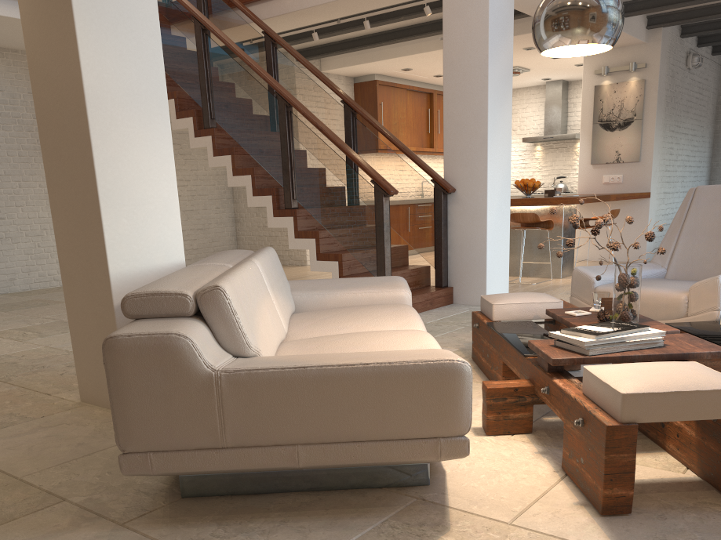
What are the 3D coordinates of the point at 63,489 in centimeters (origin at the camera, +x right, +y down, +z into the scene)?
(-111, 81, 246)

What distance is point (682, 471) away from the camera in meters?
2.40

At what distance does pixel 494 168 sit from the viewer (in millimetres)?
6239

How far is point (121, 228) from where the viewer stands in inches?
132

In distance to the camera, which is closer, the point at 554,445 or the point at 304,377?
the point at 304,377

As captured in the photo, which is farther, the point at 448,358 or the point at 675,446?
the point at 675,446

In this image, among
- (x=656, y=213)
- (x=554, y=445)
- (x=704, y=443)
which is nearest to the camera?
(x=704, y=443)

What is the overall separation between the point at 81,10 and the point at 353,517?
2.49 metres

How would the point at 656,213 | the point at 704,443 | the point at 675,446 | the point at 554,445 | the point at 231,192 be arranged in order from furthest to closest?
1. the point at 231,192
2. the point at 656,213
3. the point at 554,445
4. the point at 675,446
5. the point at 704,443

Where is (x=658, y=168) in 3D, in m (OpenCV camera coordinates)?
(4.00, -1.34, 9.50)

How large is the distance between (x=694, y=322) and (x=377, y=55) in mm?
7633

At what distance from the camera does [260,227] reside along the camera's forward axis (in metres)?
11.2

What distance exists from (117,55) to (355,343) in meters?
1.76

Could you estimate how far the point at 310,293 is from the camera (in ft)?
13.1

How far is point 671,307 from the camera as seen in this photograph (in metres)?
3.87

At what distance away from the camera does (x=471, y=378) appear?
6.85 ft

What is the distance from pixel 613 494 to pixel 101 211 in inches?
99.4

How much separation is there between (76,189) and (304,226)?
3063 mm

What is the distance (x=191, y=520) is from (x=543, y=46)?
6.79 feet

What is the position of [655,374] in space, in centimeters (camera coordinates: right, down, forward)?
(95, 33, 216)

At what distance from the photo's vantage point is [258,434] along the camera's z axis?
206 centimetres

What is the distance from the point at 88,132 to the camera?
323cm

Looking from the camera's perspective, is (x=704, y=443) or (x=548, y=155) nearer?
(x=704, y=443)
